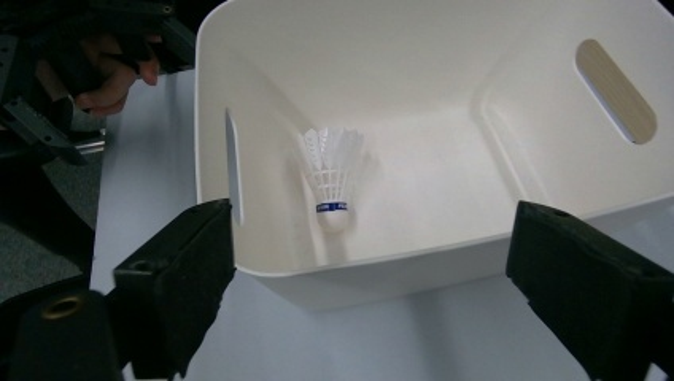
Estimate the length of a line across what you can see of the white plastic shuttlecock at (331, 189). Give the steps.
Physical span ≈ 8.2 cm
Edges: (331, 129), (331, 230)
Span in the image = 230 − 129 = 101 px
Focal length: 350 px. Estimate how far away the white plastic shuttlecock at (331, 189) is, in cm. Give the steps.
Depth = focal length × physical span ÷ span in the image = 350 × 8.2 ÷ 101 = 28.4 cm
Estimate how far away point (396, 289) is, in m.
0.229
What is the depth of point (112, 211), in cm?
31.8
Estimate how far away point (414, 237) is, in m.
0.289
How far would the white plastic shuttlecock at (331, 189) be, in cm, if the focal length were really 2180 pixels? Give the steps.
Depth = focal length × physical span ÷ span in the image = 2180 × 8.2 ÷ 101 = 177.0 cm
